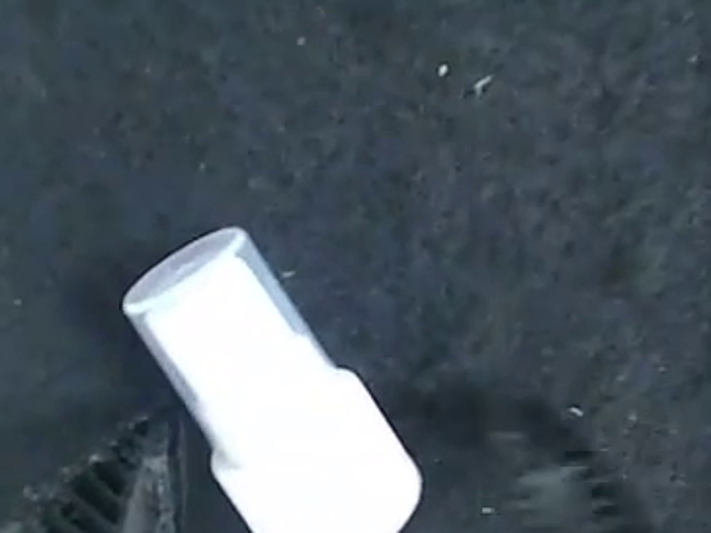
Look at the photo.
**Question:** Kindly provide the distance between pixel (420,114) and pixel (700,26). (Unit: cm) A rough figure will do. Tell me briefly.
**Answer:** Straight line: 3 cm.

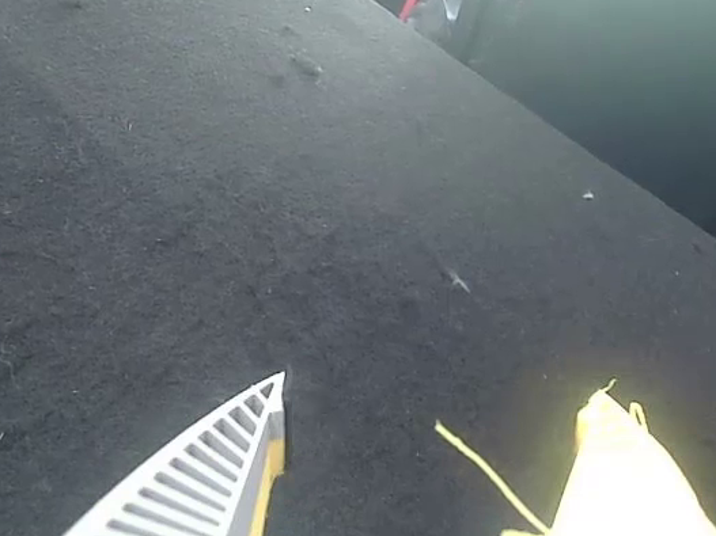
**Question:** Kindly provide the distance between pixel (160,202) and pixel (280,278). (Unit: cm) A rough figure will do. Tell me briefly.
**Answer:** Straight line: 7 cm.

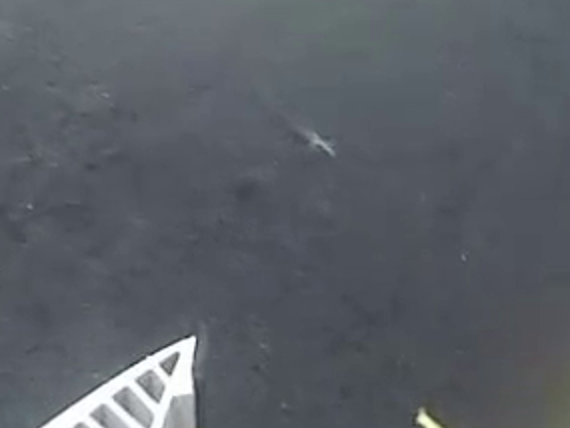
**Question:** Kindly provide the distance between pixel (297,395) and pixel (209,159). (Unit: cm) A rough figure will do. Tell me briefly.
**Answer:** Straight line: 8 cm.

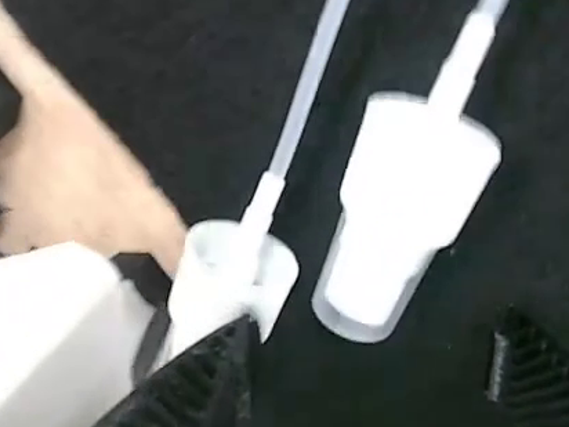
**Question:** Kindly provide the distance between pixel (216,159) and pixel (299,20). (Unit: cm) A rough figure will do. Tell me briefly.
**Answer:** Straight line: 3 cm.

